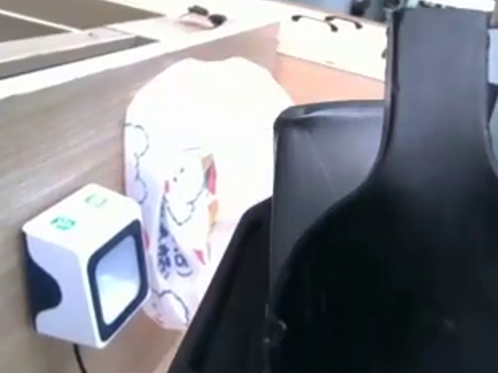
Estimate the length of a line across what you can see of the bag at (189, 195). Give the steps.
Physical size ~ 30.3 cm
Endpoints: (162, 327), (218, 61)
Size in the image = sqrt((218 - 162)**2 + (327 - 61)**2) = 272 px
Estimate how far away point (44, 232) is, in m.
0.404
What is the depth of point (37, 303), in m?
0.437
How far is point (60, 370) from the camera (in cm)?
53.3
